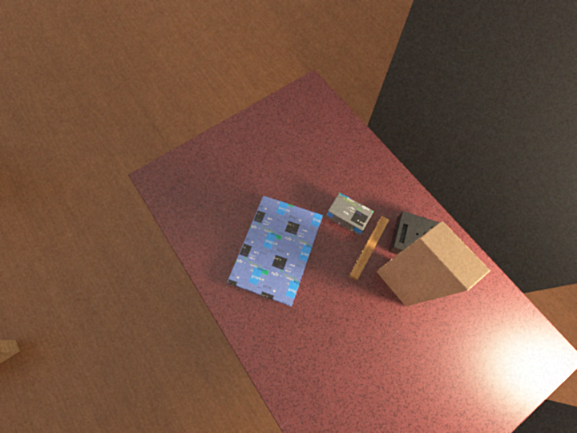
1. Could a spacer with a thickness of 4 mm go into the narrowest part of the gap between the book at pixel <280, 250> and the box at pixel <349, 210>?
yes
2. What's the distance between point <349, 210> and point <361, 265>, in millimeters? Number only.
109
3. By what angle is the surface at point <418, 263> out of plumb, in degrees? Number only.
0
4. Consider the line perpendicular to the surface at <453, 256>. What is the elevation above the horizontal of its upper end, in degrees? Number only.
90
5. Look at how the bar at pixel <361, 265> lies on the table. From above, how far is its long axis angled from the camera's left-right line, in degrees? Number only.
59
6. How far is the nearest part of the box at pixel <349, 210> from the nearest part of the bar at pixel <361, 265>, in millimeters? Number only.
19
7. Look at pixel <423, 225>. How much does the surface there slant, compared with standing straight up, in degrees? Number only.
90
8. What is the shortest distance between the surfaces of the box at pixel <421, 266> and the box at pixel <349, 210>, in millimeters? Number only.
75
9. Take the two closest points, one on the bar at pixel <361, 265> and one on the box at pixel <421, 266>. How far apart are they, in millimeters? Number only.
25
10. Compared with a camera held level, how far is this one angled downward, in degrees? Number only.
70
